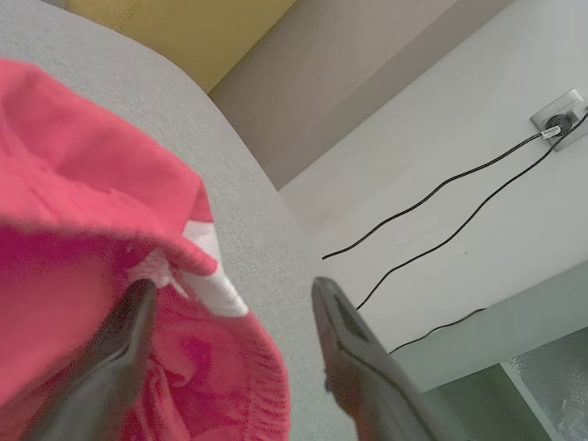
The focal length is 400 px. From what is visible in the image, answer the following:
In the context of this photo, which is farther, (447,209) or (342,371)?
(447,209)

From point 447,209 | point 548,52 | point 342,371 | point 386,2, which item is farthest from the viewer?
point 447,209

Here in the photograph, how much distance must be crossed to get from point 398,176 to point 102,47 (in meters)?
0.701

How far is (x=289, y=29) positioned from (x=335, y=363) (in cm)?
73.7

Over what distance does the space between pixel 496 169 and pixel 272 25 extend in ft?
1.727

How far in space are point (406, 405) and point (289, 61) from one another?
737 mm

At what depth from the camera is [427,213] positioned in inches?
37.08

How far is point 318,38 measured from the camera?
0.720m

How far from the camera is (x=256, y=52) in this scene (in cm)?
74.9

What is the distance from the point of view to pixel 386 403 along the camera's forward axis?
0.239 ft

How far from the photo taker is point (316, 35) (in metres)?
0.720

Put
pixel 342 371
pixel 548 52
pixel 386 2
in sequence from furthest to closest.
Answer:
pixel 548 52 → pixel 386 2 → pixel 342 371

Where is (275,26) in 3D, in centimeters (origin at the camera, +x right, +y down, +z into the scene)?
(-3.5, -34.3, 73.3)

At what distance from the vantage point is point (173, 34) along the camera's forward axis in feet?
2.046

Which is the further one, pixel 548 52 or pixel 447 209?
pixel 447 209

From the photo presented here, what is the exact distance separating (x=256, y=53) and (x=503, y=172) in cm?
54.1

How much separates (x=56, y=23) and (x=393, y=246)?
80.7 centimetres

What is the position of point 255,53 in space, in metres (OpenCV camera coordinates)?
(-0.073, -0.305, 0.750)

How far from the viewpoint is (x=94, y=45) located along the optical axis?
1.240ft

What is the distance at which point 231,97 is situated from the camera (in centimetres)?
77.0

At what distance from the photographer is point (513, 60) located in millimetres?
822

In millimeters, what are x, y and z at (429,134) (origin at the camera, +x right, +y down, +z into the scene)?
(282, -180, 906)

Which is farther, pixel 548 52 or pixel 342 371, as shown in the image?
pixel 548 52
